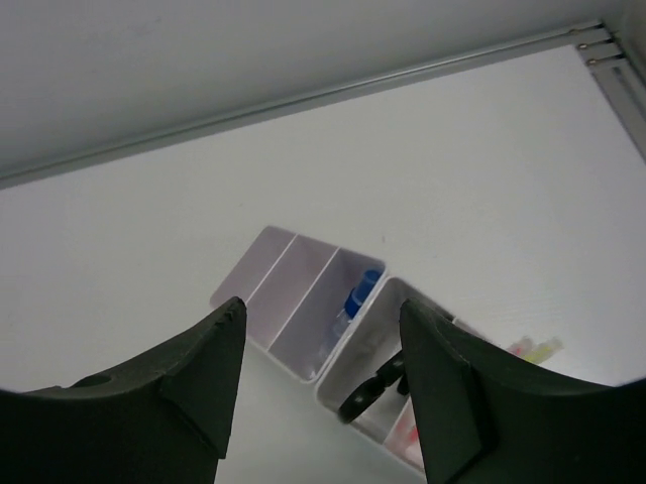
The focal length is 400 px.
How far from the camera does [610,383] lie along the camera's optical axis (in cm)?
31.4

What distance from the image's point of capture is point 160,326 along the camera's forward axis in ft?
1.423

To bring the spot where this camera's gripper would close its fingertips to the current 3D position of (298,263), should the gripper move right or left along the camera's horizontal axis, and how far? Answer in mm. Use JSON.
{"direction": "left", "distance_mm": 24}

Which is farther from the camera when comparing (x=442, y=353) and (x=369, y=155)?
(x=369, y=155)

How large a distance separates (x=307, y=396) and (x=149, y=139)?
1.513ft

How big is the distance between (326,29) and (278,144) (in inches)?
6.44

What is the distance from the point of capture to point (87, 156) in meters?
0.626

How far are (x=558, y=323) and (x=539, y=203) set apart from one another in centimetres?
12.3

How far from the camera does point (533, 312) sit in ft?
1.159

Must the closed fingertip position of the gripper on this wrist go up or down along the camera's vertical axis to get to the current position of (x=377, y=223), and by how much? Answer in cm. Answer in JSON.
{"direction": "up", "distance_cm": 4.6}

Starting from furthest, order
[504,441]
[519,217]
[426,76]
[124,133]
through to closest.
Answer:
[124,133] → [426,76] → [519,217] → [504,441]

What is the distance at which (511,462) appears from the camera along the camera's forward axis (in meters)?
0.063

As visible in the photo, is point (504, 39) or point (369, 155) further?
point (504, 39)

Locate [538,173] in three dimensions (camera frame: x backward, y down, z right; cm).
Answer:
(-41.2, -7.4, 22.0)

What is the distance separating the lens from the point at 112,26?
0.488m

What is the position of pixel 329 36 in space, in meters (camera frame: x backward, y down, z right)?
(-0.523, -0.276, 0.002)

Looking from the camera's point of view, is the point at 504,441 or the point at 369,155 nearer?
the point at 504,441

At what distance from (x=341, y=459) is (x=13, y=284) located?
0.475m

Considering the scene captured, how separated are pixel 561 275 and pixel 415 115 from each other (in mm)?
249

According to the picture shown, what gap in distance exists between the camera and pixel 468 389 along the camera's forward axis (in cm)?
7.8

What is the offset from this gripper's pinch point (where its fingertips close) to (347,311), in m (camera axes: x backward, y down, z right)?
(-0.148, 0.026, 0.017)

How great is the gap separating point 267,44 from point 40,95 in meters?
0.337

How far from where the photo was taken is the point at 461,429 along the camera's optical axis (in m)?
0.083

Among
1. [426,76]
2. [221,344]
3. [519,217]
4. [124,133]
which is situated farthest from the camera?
[124,133]

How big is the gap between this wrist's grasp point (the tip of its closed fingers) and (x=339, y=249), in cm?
15.1

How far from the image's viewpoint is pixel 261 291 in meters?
0.328

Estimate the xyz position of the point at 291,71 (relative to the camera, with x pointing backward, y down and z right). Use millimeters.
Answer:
(-562, -247, -52)
